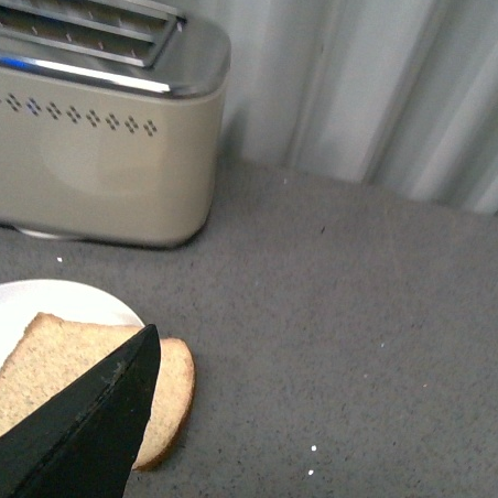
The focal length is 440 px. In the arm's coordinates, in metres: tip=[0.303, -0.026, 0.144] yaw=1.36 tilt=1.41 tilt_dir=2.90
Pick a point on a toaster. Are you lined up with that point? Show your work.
Toaster: at (84, 89)
Spot straight below the gripper: below the image
Error right in the image ≈ -0.146 m
Error up in the image ≈ 0.234 m
Image right, in the arm's axes = (cos(yaw), sin(yaw)) = (cos(1.36), sin(1.36)) = (0.209, 0.978)
Image up, in the arm's axes = (-sin(yaw), cos(yaw)) = (-0.978, 0.209)
Move = error right · image right + error up · image up = -0.146 · (0.209, 0.978) + 0.234 · (-0.978, 0.209) = (-0.259, -0.094) m
New position = tip + move = (0.303, -0.026) + (-0.259, -0.094) = (0.044, -0.120) m
Distance to move = √((-0.259)² + (-0.094)²) = 0.276 m
Lined up (within 0.02 m)? 0.276 ≥ 0.02, so no
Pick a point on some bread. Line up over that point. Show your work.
Bread: at (57, 349)
Spot straight below the gripper: below the image
Error right in the image ≈ -0.141 m
Error up in the image ≈ 0.131 m
Image right, in the arm's axes = (cos(yaw), sin(yaw)) = (cos(1.36), sin(1.36)) = (0.209, 0.978)
Image up, in the arm's axes = (-sin(yaw), cos(yaw)) = (-0.978, 0.209)
Move = error right · image right + error up · image up = -0.141 · (0.209, 0.978) + 0.131 · (-0.978, 0.209) = (-0.158, -0.111) m
New position = tip + move = (0.303, -0.026) + (-0.158, -0.111) = (0.145, -0.137) m
Distance to move = √((-0.158)² + (-0.111)²) = 0.193 m
Lined up before moving (within 0.02 m)? 0.193 ≥ 0.02, so no
